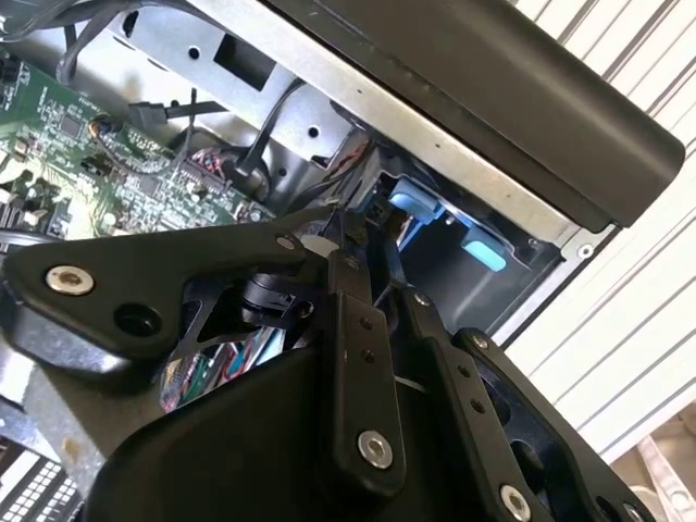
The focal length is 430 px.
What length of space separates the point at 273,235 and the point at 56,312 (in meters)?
0.056

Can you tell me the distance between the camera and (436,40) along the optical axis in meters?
0.116

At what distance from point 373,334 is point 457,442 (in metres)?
0.026

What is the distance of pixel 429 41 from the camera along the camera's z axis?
116 mm

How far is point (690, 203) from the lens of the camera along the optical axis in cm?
30.2

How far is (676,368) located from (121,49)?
48.6 centimetres

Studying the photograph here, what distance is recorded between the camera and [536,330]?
1.147ft

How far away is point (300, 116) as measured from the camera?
0.194 meters

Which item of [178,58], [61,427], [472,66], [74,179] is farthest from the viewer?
[74,179]

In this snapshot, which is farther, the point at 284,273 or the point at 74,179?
the point at 74,179

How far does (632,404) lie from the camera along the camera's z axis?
1.238ft

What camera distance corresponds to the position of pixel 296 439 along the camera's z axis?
6.8 cm

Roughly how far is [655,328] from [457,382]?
345 mm

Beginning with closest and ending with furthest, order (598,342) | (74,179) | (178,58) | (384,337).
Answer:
(384,337) → (178,58) → (74,179) → (598,342)

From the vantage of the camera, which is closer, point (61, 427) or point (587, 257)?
point (61, 427)

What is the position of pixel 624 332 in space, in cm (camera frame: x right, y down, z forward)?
(22.6, 5.9, 34.7)

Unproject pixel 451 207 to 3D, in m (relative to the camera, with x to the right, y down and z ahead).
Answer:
(0.037, -0.019, 0.153)

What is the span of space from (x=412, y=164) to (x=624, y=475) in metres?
0.646

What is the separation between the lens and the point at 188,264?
3.34 inches

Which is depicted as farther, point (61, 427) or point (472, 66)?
point (472, 66)

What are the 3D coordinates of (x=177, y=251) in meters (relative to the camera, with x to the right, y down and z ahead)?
(-0.034, -0.002, 0.086)

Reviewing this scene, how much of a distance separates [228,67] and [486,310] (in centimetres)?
15.3

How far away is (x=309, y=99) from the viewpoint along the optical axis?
19.1cm
